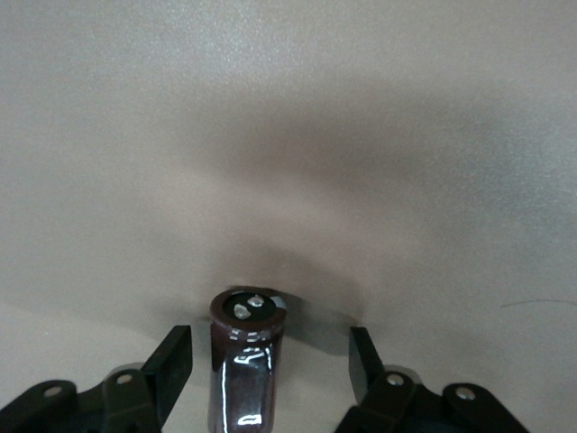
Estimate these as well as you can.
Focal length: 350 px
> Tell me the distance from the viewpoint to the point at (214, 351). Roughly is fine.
Around 14 cm
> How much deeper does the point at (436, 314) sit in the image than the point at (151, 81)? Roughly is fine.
Around 2 cm
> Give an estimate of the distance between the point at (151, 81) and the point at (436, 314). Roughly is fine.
Around 15 cm
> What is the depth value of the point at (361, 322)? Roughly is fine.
Around 15 cm
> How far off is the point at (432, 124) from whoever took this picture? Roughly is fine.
Around 12 cm
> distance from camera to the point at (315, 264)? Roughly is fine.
Around 15 cm
